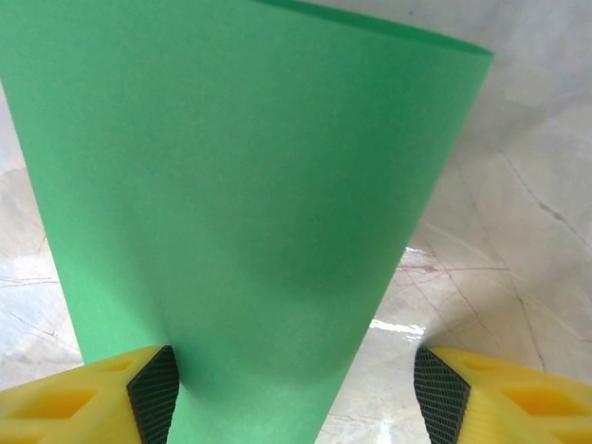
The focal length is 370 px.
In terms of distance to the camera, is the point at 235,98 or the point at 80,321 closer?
the point at 235,98

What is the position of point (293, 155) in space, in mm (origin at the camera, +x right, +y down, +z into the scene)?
(0, -12, 66)

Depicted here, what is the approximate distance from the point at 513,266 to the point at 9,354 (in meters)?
0.182

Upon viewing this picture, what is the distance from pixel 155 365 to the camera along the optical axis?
0.080 m

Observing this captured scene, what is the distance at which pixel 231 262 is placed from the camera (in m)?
0.082

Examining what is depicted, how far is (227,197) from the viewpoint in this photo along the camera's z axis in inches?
2.90

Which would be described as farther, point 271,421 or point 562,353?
point 271,421

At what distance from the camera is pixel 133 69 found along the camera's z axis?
0.213ft

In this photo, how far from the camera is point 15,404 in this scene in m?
0.063

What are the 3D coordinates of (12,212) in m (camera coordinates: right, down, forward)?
(-0.077, -0.002, 0.099)

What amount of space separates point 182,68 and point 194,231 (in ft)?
0.109

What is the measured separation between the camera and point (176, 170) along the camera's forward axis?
0.074 m

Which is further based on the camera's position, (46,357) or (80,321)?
(46,357)

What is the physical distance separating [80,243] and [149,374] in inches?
1.58

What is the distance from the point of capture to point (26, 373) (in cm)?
15.5

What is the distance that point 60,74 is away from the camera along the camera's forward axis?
0.069 m
